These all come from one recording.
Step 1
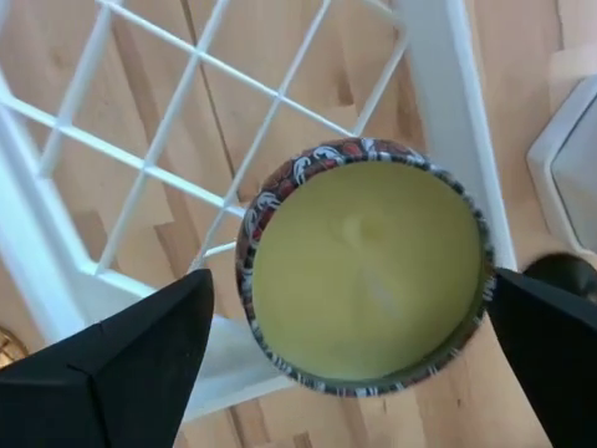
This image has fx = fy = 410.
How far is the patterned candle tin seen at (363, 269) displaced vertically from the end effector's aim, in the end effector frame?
Up 0.8 cm

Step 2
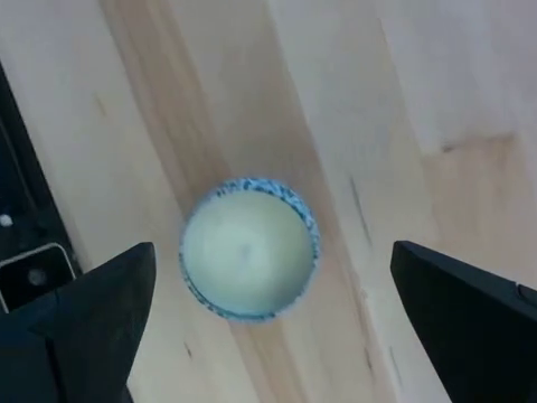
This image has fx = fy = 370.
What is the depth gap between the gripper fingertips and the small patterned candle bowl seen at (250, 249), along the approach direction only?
4.2 cm

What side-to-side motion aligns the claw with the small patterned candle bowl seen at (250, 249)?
Left 1.0 cm

